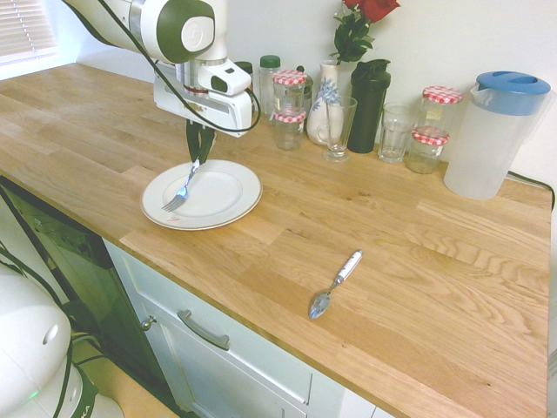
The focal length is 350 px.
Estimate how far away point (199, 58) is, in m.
0.555
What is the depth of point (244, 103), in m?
0.596
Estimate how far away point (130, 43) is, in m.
0.484
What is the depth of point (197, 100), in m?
0.623
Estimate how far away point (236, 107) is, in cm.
58.4
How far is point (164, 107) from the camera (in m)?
0.663
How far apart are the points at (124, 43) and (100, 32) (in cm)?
3.8
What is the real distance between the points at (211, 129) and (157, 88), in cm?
12.5
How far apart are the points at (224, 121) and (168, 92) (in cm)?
12.6
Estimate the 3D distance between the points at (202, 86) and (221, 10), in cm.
11.7
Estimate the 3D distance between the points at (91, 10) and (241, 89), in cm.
23.1
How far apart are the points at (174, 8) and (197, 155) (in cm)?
30.4
